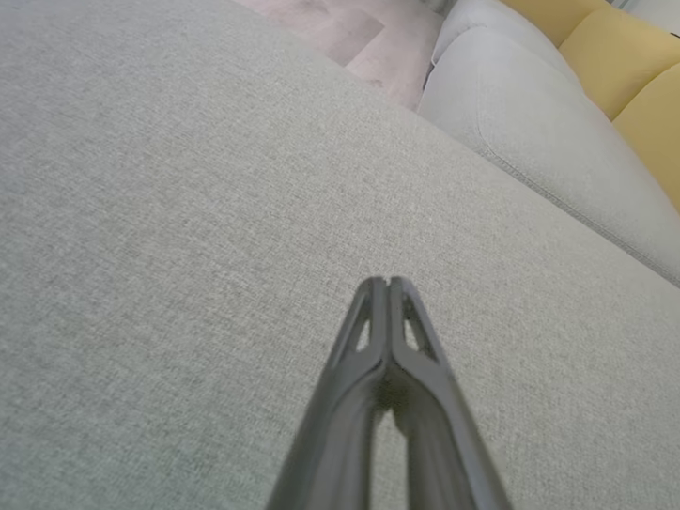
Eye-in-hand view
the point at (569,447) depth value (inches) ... 8.1
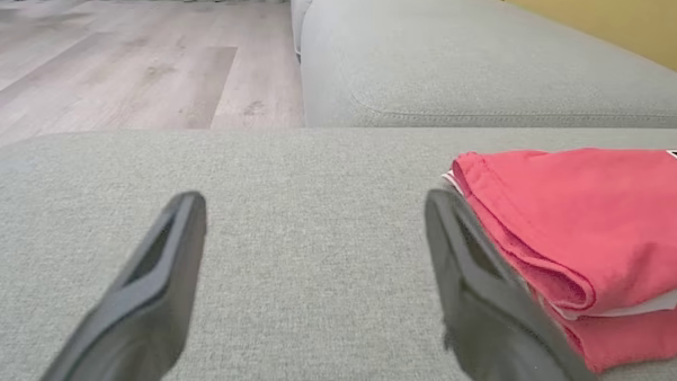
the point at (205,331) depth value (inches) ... 9.8
